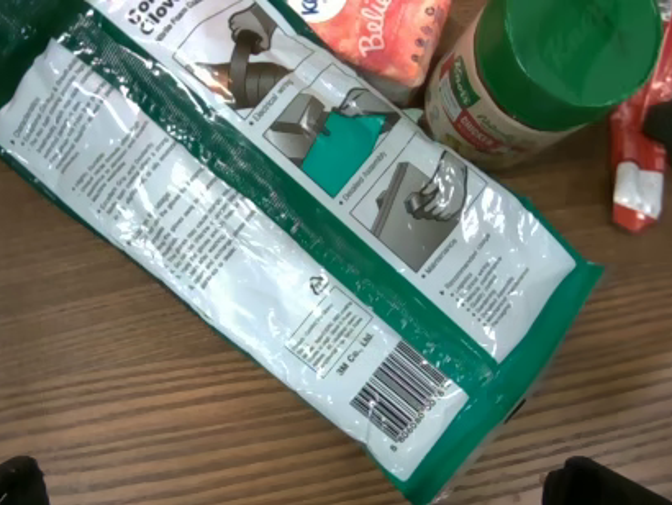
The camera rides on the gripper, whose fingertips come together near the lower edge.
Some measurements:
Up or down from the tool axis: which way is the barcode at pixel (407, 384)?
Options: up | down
down
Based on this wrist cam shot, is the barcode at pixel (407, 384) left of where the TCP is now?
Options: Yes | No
No
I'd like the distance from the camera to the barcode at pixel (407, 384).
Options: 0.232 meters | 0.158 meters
0.232 meters
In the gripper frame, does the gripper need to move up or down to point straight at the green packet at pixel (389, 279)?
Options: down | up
down
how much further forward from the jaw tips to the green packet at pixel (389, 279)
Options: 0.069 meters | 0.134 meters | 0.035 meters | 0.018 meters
0.134 meters
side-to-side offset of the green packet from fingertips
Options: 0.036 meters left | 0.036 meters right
0.036 meters right
